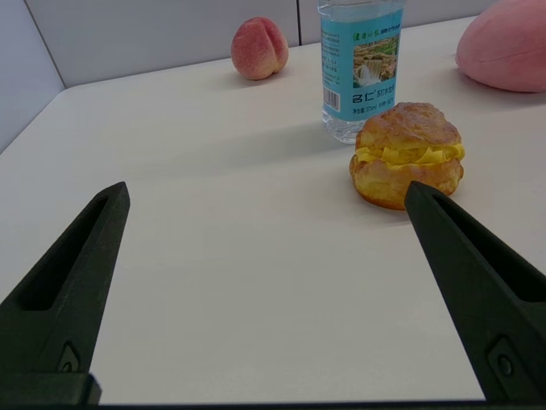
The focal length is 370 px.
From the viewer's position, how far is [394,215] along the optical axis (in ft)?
0.88

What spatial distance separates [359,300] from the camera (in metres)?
0.21

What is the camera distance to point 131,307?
0.23 metres

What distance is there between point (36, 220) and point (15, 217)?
26mm

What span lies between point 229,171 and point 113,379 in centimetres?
19.9

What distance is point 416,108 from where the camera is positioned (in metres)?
0.26

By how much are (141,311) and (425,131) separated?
0.717ft

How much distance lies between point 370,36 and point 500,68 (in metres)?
0.16

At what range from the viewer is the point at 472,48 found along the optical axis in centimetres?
38.7

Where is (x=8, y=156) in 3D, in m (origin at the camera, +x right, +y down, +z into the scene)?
(-0.326, -0.060, 0.424)

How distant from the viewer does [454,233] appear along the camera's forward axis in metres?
0.10

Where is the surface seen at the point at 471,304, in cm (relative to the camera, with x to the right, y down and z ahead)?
(4.7, 2.4, 9.1)

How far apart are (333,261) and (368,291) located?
0.101ft

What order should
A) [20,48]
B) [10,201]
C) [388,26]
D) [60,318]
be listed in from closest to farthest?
[60,318], [388,26], [10,201], [20,48]

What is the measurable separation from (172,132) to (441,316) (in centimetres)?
33.2

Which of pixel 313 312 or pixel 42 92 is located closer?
pixel 313 312

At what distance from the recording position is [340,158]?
33.3 cm

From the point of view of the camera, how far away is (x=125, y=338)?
0.21m

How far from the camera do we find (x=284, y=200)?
0.972 feet

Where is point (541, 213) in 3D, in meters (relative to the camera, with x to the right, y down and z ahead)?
(0.176, 0.006, 0.254)

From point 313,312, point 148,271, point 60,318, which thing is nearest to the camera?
point 60,318

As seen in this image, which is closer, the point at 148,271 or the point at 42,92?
the point at 148,271
